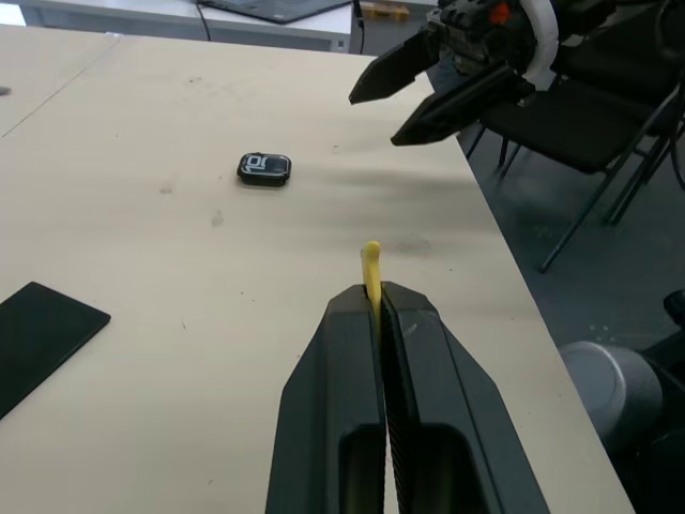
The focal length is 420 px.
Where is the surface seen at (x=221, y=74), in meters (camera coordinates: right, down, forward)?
(-0.138, -0.215, 0.491)

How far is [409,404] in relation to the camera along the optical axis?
0.207ft

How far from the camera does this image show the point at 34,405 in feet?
0.601

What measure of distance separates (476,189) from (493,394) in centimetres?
31.4

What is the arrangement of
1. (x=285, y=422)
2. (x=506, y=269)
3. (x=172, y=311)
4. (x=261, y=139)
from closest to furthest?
1. (x=285, y=422)
2. (x=172, y=311)
3. (x=506, y=269)
4. (x=261, y=139)

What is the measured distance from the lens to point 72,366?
0.199 metres

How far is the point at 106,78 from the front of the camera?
45.2cm

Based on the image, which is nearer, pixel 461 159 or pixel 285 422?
pixel 285 422

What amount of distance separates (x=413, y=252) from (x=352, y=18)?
83.2 centimetres

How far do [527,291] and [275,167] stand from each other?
0.202 metres

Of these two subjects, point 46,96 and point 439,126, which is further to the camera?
point 46,96

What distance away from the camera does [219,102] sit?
43.3 cm

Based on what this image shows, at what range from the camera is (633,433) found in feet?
1.009

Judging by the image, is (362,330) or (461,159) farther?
(461,159)

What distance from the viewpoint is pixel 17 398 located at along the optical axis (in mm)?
183

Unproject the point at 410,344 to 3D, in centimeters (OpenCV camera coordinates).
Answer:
(1.2, 1.4, 7.1)

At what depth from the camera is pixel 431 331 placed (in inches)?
2.88

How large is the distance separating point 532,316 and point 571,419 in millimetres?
66

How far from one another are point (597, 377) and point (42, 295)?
15.18 inches

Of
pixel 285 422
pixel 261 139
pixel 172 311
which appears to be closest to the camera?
pixel 285 422

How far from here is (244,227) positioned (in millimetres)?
286

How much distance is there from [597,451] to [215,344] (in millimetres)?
191

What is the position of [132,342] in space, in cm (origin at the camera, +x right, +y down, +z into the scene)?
(-10.4, 4.2, 21.2)
